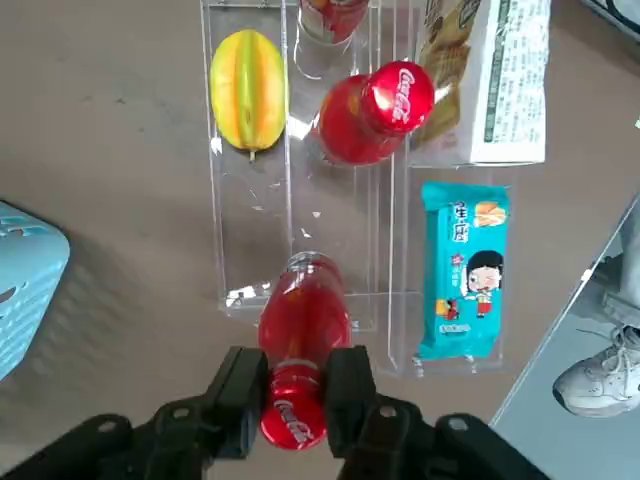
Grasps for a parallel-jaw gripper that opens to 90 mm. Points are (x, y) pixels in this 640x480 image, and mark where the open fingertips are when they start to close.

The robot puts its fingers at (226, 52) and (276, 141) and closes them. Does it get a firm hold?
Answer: No

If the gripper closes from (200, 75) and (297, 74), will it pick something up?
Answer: Yes

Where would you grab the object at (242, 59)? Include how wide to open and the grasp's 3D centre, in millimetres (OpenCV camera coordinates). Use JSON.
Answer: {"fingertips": [[208, 117], [292, 69]], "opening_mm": 90, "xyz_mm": [-68, -140, 359]}

